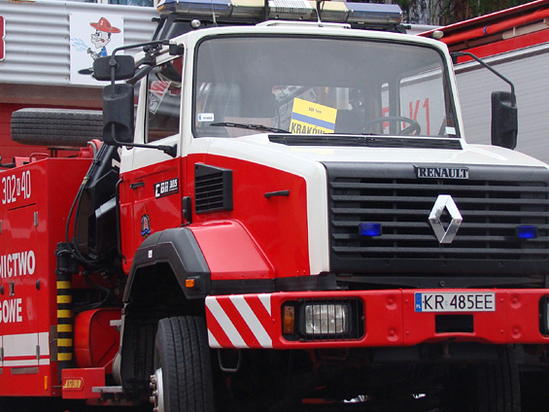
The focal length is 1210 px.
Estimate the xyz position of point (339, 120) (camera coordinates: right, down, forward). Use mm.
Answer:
(437, -577, 8119)

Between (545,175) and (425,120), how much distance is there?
1097 mm

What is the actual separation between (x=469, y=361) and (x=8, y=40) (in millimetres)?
9669

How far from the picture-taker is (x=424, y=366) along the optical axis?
7854 millimetres

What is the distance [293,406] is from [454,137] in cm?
216

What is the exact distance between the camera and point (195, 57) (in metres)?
8.06

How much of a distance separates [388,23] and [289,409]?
322cm

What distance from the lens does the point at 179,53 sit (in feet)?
26.7

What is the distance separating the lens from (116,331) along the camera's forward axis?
921 centimetres

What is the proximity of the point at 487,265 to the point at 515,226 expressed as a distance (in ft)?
1.04

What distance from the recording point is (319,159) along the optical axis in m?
7.10

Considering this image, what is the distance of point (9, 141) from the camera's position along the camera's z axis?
15.6 metres

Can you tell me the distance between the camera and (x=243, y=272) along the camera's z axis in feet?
23.8

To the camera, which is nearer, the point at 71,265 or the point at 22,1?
the point at 71,265

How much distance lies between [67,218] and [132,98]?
5.89 ft

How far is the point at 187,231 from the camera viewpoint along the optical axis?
7.48 metres

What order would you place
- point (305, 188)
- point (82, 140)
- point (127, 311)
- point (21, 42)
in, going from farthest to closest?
point (21, 42) → point (82, 140) → point (127, 311) → point (305, 188)

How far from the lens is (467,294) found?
6.98 m

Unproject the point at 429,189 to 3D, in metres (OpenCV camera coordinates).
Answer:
(0.92, -0.09, 7.17)

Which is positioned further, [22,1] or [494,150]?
[22,1]

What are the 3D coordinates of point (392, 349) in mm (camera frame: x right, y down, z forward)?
(687, 837, 7073)

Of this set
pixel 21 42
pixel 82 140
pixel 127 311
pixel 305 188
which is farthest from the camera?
pixel 21 42
